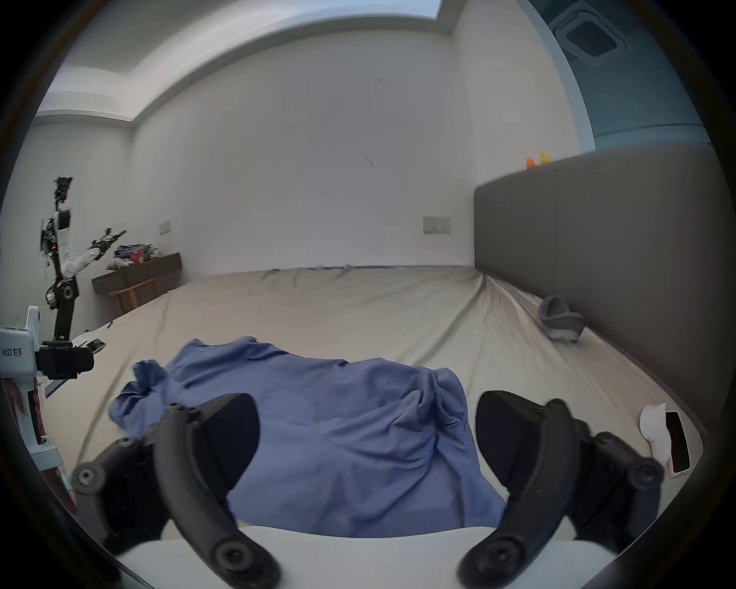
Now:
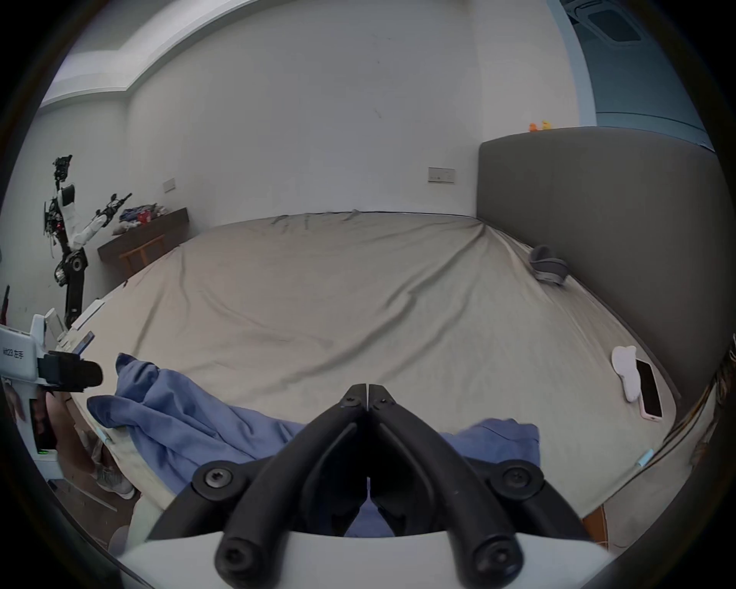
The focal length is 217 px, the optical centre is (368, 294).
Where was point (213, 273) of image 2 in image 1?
[190, 333]
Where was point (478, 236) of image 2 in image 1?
[480, 291]
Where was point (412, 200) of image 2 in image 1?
[407, 253]
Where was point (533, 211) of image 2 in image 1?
[537, 256]
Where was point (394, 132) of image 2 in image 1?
[387, 181]
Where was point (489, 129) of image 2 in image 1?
[483, 171]
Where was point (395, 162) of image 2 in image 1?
[388, 214]
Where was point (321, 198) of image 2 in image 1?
[313, 252]
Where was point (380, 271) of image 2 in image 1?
[368, 345]
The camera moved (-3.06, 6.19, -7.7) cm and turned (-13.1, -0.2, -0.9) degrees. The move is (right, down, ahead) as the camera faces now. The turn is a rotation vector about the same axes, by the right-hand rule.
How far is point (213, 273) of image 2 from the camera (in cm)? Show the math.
Match in image 1: (190, 333)
Lens distortion: too large to triangulate
Depth by eye ≈ 61.3 cm
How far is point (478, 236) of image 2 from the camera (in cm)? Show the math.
Match in image 1: (480, 291)
Lens distortion: too large to triangulate
Depth by eye ≈ 84.4 cm
